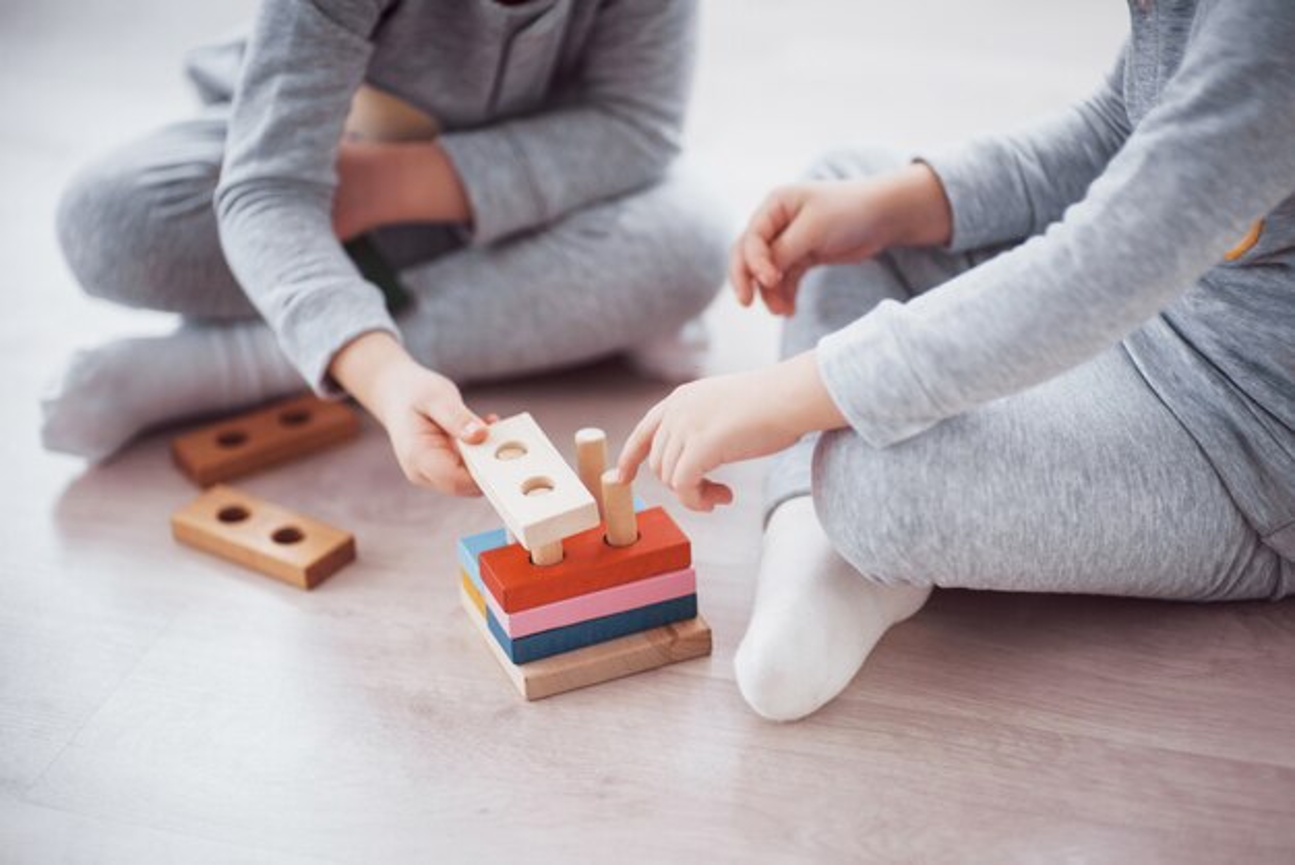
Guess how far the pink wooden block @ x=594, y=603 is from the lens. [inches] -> ~43.3 in
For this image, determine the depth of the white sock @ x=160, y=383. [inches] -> ~53.3 in
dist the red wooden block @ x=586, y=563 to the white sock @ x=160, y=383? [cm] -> ~39.9 cm
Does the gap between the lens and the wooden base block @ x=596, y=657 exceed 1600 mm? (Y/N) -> N
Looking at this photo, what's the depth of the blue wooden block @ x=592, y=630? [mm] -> ~1111 mm
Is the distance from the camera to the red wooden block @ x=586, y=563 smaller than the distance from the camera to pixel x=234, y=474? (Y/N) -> Y
